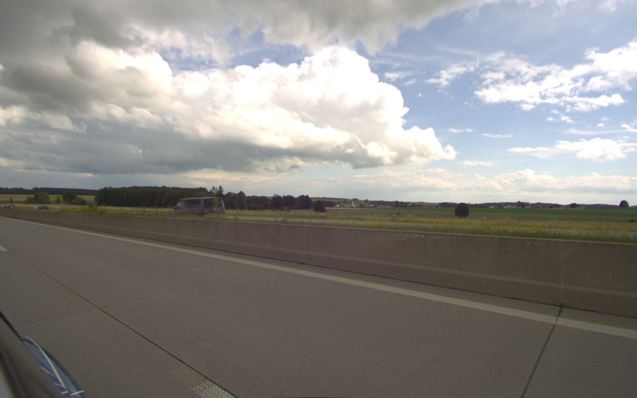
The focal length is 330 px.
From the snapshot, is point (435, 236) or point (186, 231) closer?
point (435, 236)

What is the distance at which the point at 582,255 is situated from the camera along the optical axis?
4.58 m

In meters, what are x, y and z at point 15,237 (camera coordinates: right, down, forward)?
(-13.67, 1.77, 15.18)

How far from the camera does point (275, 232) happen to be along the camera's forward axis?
8770mm

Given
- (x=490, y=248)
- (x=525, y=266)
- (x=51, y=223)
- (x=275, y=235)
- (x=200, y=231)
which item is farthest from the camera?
(x=51, y=223)

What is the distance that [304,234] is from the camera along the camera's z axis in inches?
319

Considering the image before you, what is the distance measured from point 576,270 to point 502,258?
0.92 metres

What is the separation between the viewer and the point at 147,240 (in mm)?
13161

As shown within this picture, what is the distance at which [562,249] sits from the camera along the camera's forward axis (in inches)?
187

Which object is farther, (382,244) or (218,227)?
(218,227)

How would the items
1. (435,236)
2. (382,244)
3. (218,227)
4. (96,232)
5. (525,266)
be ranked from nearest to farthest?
1. (525,266)
2. (435,236)
3. (382,244)
4. (218,227)
5. (96,232)

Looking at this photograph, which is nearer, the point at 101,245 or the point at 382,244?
the point at 382,244

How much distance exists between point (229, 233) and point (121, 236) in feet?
24.9

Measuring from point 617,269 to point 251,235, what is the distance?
25.3ft

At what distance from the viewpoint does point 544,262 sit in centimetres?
486

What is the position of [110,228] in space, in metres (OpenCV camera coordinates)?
(-10.42, 1.50, 16.97)

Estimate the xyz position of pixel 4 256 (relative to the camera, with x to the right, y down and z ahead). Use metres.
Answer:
(-8.77, 1.63, 9.39)

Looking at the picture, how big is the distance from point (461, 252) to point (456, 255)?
3.8 inches

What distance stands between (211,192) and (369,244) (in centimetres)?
733

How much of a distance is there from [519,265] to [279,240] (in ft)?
17.5

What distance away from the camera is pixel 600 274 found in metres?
4.44

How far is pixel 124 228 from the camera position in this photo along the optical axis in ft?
51.7

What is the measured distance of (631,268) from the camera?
4228 millimetres
